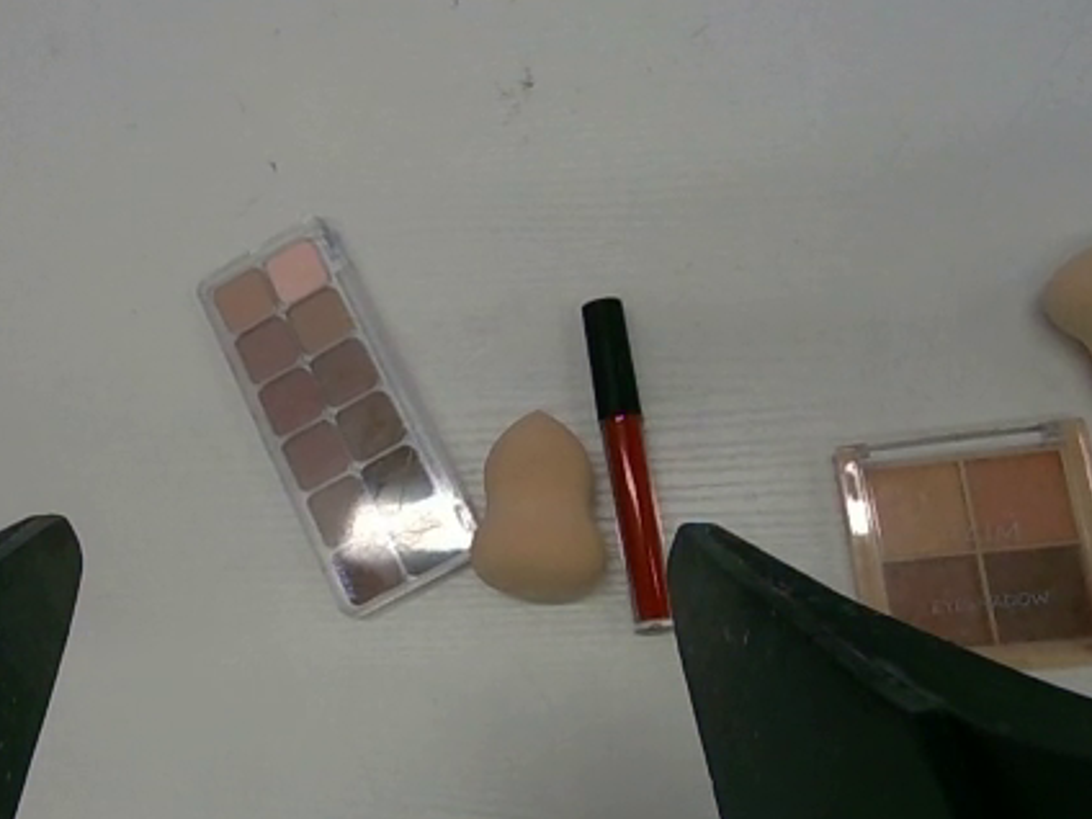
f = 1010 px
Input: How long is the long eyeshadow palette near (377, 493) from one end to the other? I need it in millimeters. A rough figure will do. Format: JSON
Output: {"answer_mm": 130}
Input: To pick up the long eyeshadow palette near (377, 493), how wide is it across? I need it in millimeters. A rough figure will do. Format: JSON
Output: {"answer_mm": 51}
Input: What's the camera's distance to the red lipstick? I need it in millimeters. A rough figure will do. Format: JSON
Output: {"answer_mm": 314}
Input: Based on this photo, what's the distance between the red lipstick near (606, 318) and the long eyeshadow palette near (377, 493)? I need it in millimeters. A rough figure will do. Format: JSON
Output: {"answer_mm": 92}
